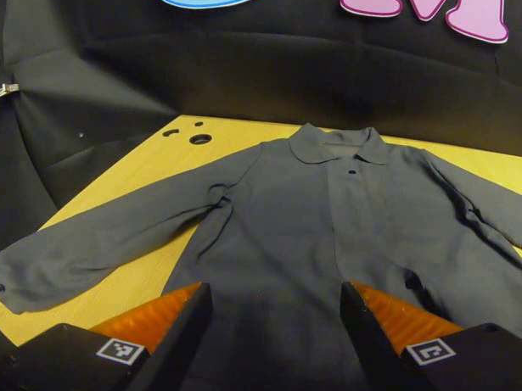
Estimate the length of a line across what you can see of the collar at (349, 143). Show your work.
Actual size ≈ 22.1 cm
Endpoints: (288, 142), (388, 145)
Size in pixels = √((388 − 288)² + (145 − 142)²) = 100 px
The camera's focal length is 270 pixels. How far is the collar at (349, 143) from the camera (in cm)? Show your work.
Depth = focal length × actual size / size in pixels = 270 × 22.1 / 100 = 59.7 cm
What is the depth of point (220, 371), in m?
0.182
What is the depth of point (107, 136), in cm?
70.1
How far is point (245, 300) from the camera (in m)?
0.259
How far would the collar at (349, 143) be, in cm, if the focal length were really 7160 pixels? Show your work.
Depth = focal length × actual size / size in pixels = 7160 × 22.1 / 100 = 1582.4 cm
